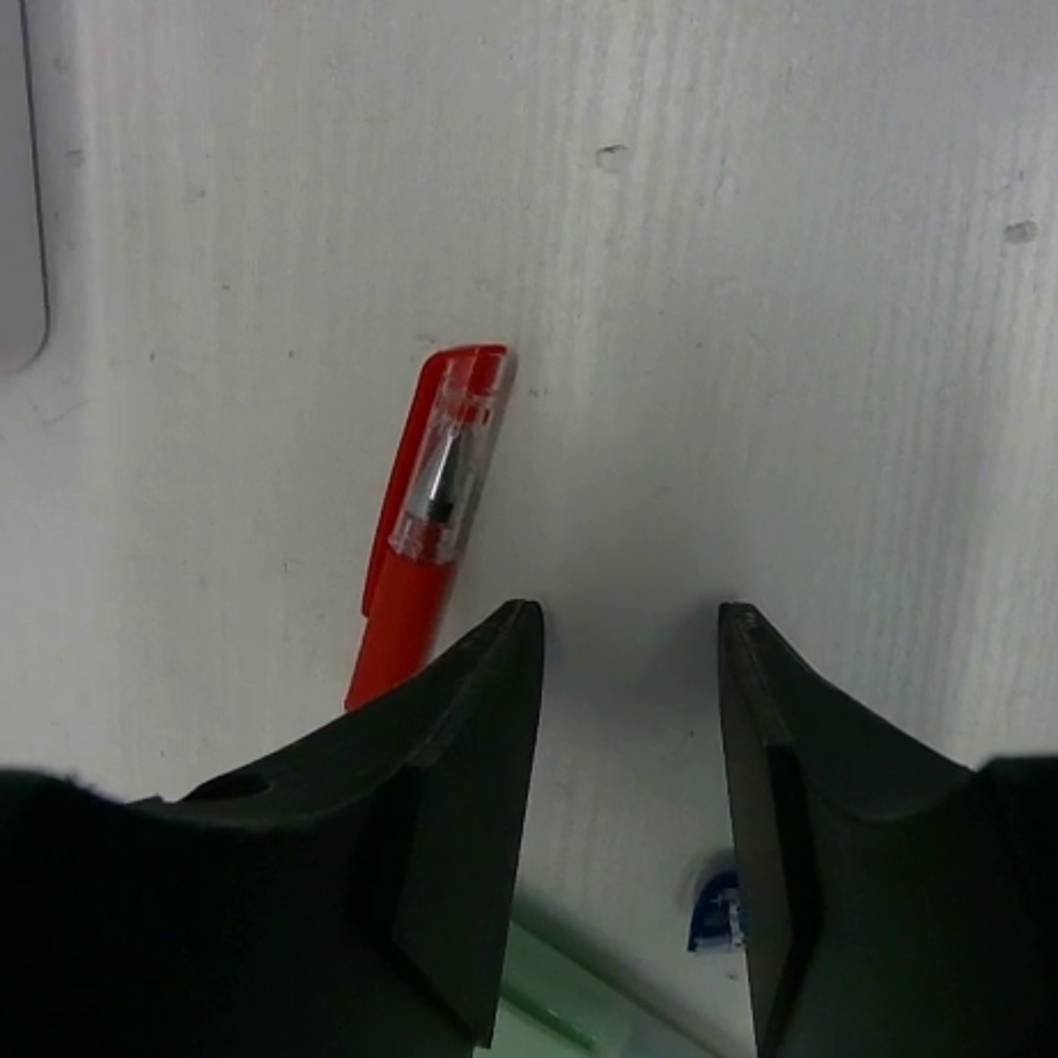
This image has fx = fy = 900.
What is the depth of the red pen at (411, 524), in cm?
14.5
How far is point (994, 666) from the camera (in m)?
0.151
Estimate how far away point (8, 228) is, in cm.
13.5
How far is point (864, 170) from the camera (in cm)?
13.5
